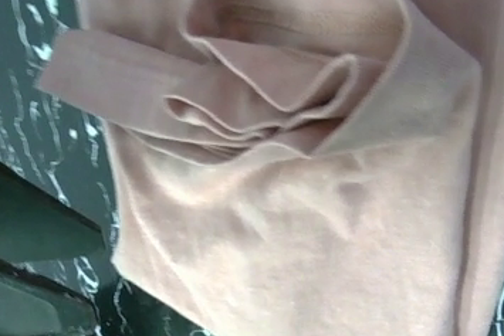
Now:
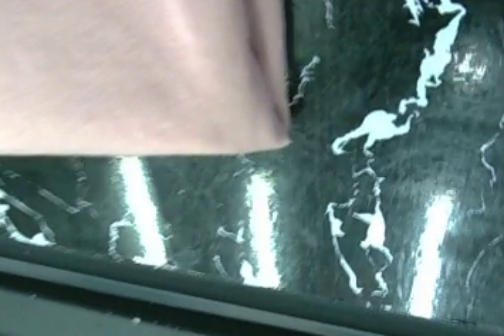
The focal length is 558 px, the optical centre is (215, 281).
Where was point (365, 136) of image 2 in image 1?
out of view
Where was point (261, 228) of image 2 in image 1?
out of view
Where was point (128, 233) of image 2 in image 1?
out of view
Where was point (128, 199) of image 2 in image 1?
out of view
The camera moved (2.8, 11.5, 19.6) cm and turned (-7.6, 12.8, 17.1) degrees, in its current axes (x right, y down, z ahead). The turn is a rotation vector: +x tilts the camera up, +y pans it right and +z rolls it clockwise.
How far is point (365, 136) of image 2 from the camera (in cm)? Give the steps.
In image 1: out of view, so can't triangulate
Estimated depth ~ 15.7 cm
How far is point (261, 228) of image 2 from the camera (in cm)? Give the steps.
In image 1: out of view, so can't triangulate
Estimated depth ~ 20.0 cm
